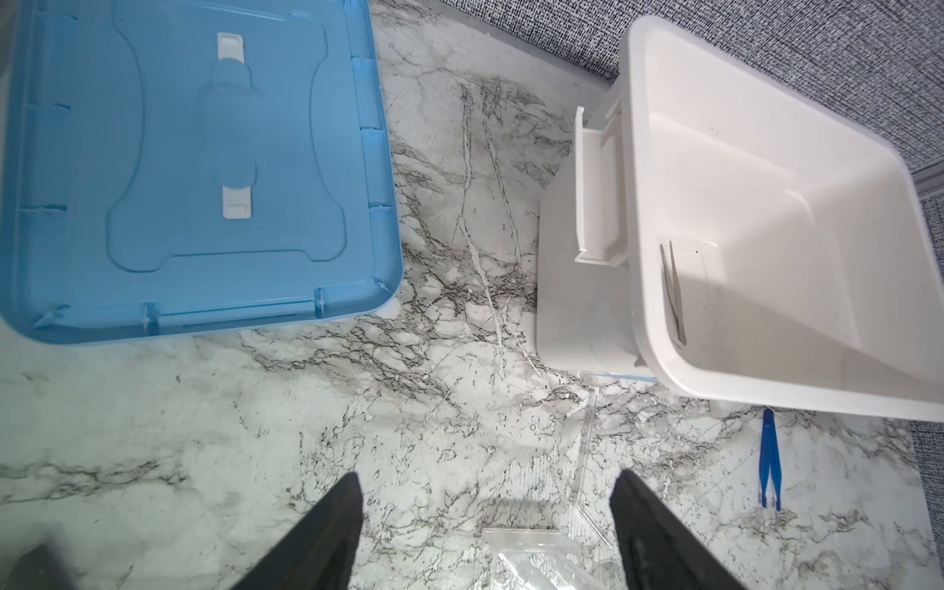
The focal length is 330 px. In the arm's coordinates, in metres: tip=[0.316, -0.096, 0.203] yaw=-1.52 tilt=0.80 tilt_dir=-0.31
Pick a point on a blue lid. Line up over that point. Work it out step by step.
Blue lid: at (201, 203)
Going straight down, the gripper lands at: (401, 433)
Offset right in the image ~ -0.163 m
Offset up in the image ~ 0.163 m
Image right, in the arm's axes = (cos(yaw), sin(yaw)) = (cos(-1.52), sin(-1.52)) = (0.051, -0.999)
Image up, in the arm's axes = (-sin(yaw), cos(yaw)) = (0.999, 0.051)
Move = offset right * image right + offset up * image up = -0.163 * (0.051, -0.999) + 0.163 * (0.999, 0.051) = (0.155, 0.171) m
New position = tip + move = (0.316, -0.096) + (0.155, 0.171) = (0.471, 0.075) m
Length of the move = sqrt(0.155**2 + 0.171**2) = 0.231 m
Lined up already (within 0.02 m)? 0.231 >= 0.02, so no
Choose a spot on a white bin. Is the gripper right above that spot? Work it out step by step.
White bin: at (713, 170)
Going straight down, the gripper lands at: (401, 433)
Offset right in the image ~ 0.285 m
Offset up in the image ~ 0.234 m
Image right, in the arm's axes = (cos(yaw), sin(yaw)) = (cos(-1.52), sin(-1.52)) = (0.051, -0.999)
Image up, in the arm's axes = (-sin(yaw), cos(yaw)) = (0.999, 0.051)
Move = offset right * image right + offset up * image up = 0.285 * (0.051, -0.999) + 0.234 * (0.999, 0.051) = (0.248, -0.273) m
New position = tip + move = (0.316, -0.096) + (0.248, -0.273) = (0.564, -0.369) m
Length of the move = sqrt(0.248**2 + (-0.273)**2) = 0.369 m
Lined up (within 0.02 m)? 0.369 >= 0.02, so no
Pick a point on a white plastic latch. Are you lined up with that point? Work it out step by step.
White plastic latch: at (598, 146)
Going straight down, the gripper lands at: (401, 433)
Offset right in the image ~ 0.102 m
Offset up in the image ~ 0.178 m
Image right, in the arm's axes = (cos(yaw), sin(yaw)) = (cos(-1.52), sin(-1.52)) = (0.051, -0.999)
Image up, in the arm's axes = (-sin(yaw), cos(yaw)) = (0.999, 0.051)
Move = offset right * image right + offset up * image up = 0.102 * (0.051, -0.999) + 0.178 * (0.999, 0.051) = (0.183, -0.093) m
New position = tip + move = (0.316, -0.096) + (0.183, -0.093) = (0.499, -0.189) m
Length of the move = sqrt(0.183**2 + (-0.093)**2) = 0.205 m
Lined up (within 0.02 m)? 0.205 >= 0.02, so no
